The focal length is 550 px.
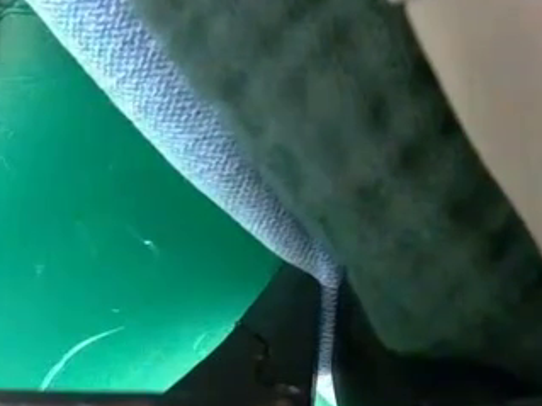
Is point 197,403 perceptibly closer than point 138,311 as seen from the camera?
Yes

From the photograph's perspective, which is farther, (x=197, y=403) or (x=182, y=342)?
(x=182, y=342)

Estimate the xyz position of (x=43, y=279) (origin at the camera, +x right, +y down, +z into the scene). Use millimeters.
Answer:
(-39, 13, 94)

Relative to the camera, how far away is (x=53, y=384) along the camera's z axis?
98mm

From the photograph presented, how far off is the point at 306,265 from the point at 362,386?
0.078ft

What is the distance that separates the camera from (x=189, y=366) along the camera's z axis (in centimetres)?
10.4

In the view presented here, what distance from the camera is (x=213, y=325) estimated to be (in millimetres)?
105

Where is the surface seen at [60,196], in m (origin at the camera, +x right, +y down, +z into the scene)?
(-0.036, -0.001, 0.092)

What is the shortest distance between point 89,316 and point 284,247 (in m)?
0.038

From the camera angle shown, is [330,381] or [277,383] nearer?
[277,383]

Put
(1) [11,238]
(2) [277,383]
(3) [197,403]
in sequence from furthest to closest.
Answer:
(1) [11,238] > (2) [277,383] > (3) [197,403]

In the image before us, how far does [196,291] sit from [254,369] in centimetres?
4.2

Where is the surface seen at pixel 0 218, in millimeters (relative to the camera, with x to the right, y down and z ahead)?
(-45, 3, 90)

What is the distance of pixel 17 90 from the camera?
3.40 inches

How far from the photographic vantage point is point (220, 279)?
0.104m

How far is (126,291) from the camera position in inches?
3.89

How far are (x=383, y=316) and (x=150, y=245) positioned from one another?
0.149 ft

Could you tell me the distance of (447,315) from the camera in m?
0.067

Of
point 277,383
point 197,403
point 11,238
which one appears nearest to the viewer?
point 197,403

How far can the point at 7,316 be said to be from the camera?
0.093 m

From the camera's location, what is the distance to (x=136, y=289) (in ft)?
0.326
